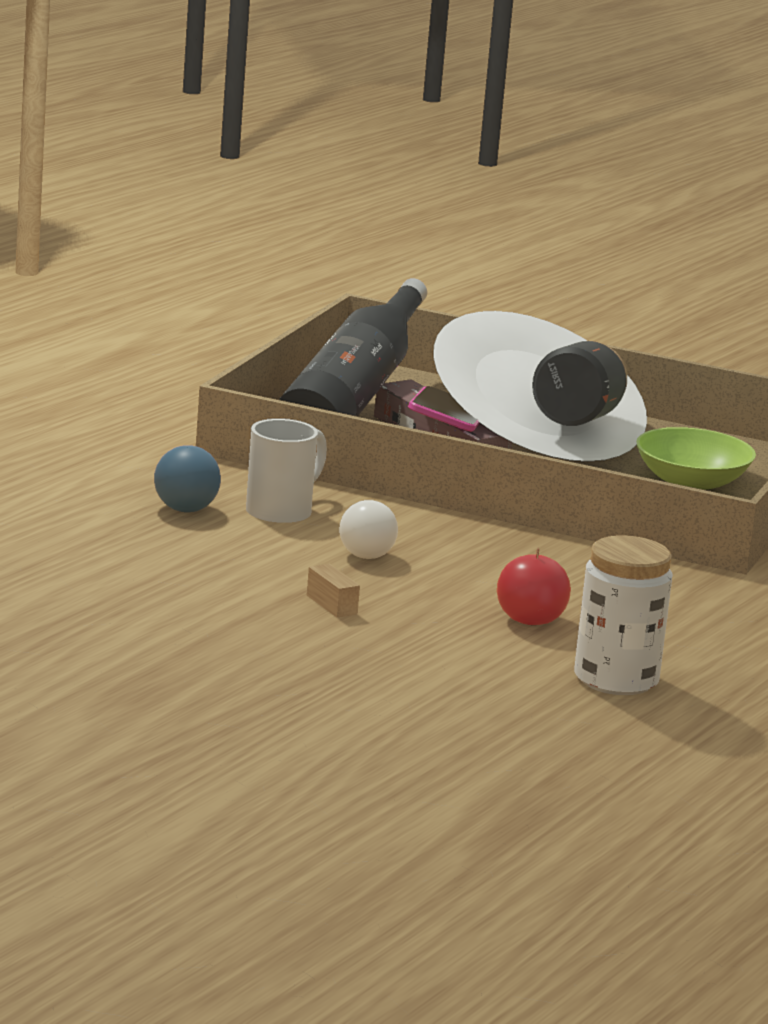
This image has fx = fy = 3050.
Query: What distance is point (219, 358) from the camera at?
A: 1.02 m
B: 3.50 m
C: 1.89 m
Result: B
Query: Judging by depth only, is the ball seen at (187, 478) nearer to the viewer than point (464, 302)?
A: Yes
B: No
Result: A
Query: Say which is more distant from the camera: point (306, 305) or the jar seen at (579, 383).
A: the jar seen at (579, 383)
B: point (306, 305)
Result: B
Query: How far is the ball seen at (187, 478) away from the mug seen at (283, 469)?
A: 0.10 m
B: 0.31 m
C: 0.17 m
Result: A
Query: checking depth order, point (553, 747) or point (705, 447) nearer the camera?
A: point (705, 447)
B: point (553, 747)
Result: B
